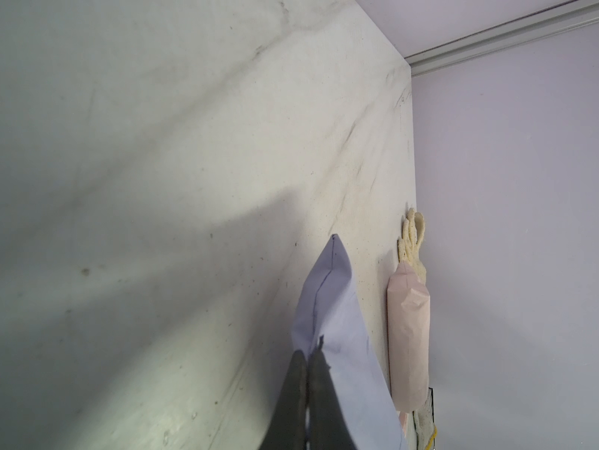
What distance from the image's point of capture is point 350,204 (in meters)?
0.229

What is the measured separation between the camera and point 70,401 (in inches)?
2.90

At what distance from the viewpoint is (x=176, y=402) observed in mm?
98

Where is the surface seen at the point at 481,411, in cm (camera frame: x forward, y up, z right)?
(58.6, -41.6, 43.6)

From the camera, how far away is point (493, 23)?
0.393 m

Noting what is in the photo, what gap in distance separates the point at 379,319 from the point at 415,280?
0.207ft

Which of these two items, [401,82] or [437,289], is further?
[437,289]

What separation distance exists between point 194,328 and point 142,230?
42mm

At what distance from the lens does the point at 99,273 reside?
7.8 cm

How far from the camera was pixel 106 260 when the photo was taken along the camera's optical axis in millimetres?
80

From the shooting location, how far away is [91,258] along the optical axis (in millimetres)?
77

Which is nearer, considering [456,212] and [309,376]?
[309,376]

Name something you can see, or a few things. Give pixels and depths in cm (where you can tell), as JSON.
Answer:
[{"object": "lilac sleeve", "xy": [331, 311]}, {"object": "pink sleeve", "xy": [409, 338], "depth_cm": 29.9}]

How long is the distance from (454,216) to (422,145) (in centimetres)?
15.7

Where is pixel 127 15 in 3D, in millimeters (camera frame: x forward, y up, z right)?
(83, 63, -55)

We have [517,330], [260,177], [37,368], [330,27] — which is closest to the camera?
[37,368]

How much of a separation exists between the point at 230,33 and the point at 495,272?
609 millimetres

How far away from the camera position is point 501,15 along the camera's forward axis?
0.371 metres
